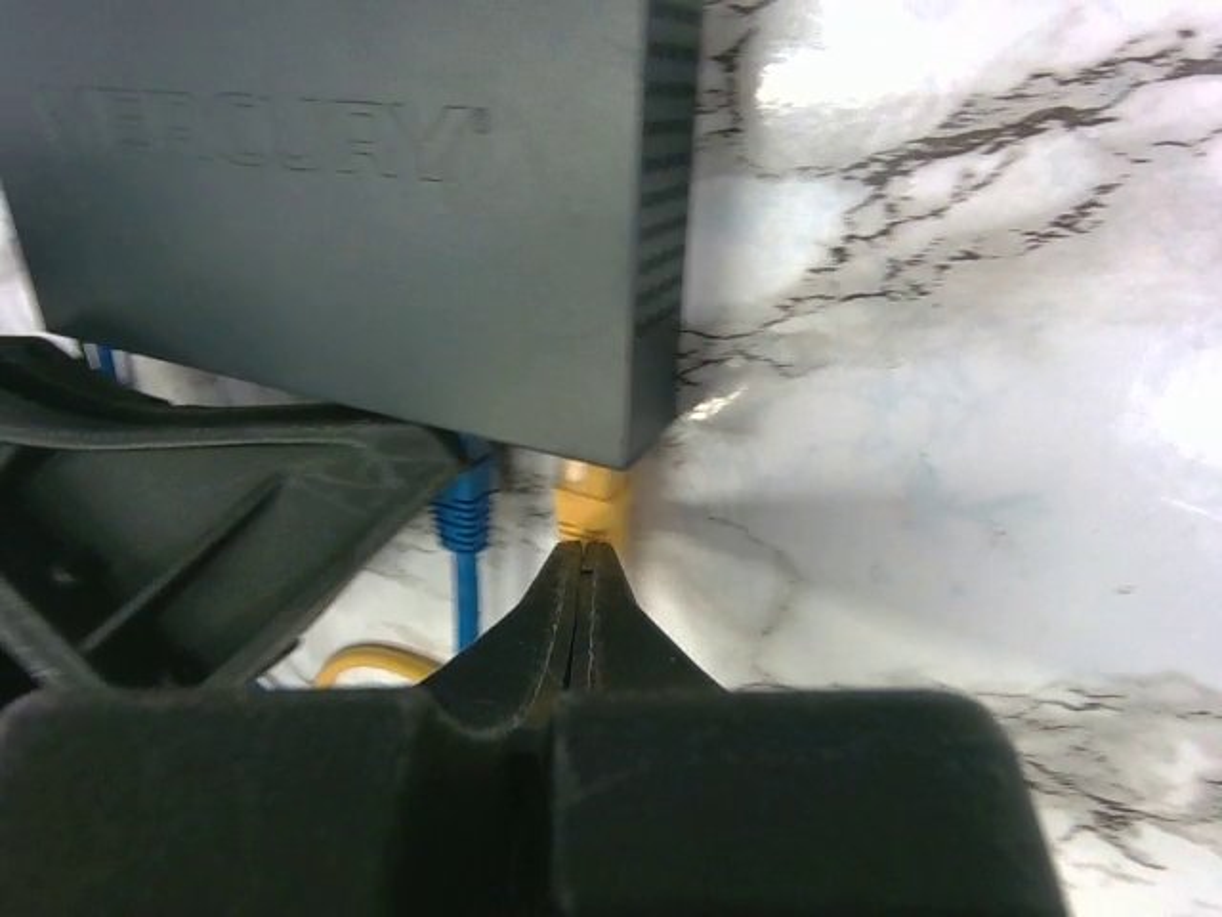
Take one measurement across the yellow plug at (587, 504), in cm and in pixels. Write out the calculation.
Physical size ~ 1.5 cm
Opposite edges: (554, 497), (627, 514)
Size in the image = sqrt((627 - 554)**2 + (514 - 497)**2) = 75 px
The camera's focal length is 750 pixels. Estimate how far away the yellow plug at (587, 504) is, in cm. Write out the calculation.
Depth = focal length * physical size / size in the image = 750 * 1.5 / 75 = 15.0 cm
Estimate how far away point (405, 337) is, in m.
0.134
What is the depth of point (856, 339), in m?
0.124
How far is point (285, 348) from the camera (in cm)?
15.0
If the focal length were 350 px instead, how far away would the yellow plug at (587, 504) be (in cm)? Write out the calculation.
Depth = focal length * physical size / size in the image = 350 * 1.5 / 75 = 7.0 cm
